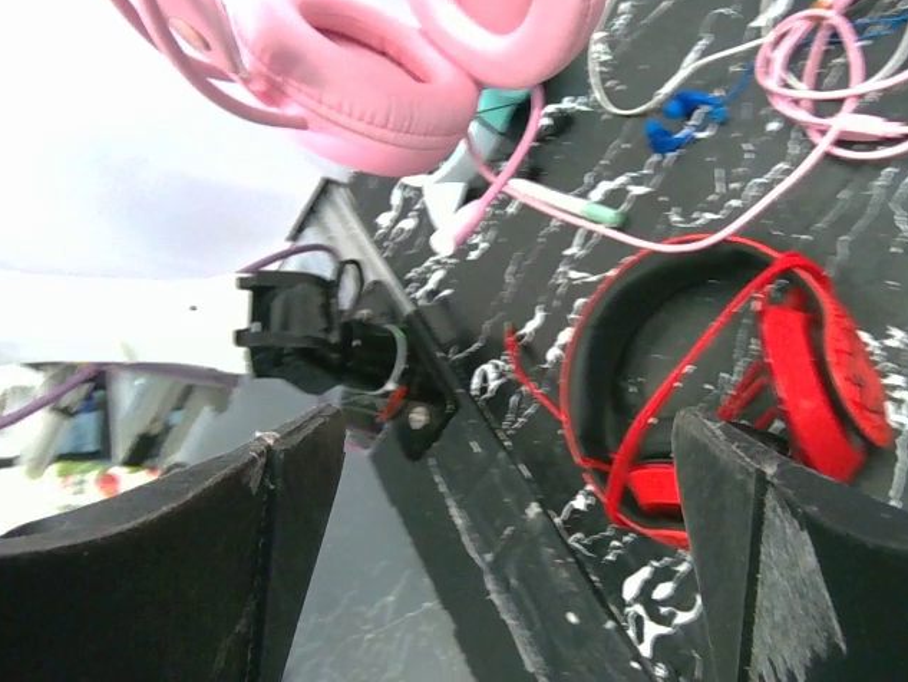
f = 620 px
If you scanned the image starting at its right edge, which would you reach last, the pink headphones seen at (369, 82) or the padded cup seen at (512, 36)? -> the pink headphones
Pushing the pink headphones seen at (369, 82) away from the padded cup seen at (512, 36): left or right, camera view? -> left
